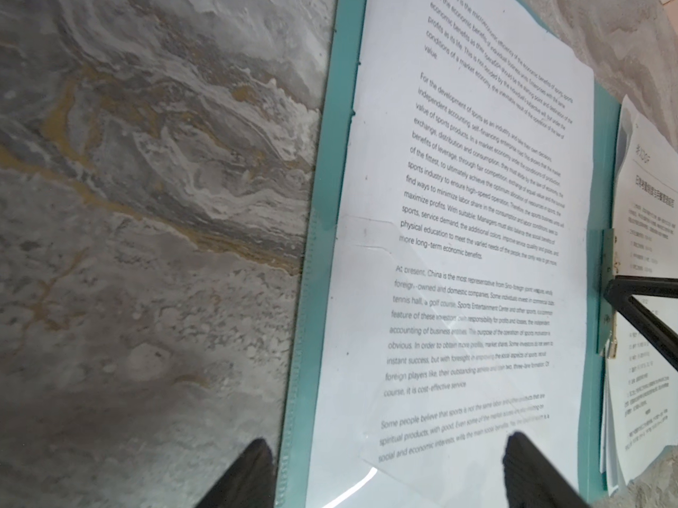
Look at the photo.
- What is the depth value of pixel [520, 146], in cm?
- about 20.3 centimeters
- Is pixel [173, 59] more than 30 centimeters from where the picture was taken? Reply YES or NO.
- NO
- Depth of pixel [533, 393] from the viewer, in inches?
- about 8.3 inches
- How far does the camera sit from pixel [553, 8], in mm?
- about 225 millimeters
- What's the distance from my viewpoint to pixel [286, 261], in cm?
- about 13.1 centimeters
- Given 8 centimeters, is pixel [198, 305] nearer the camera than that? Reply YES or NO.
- NO
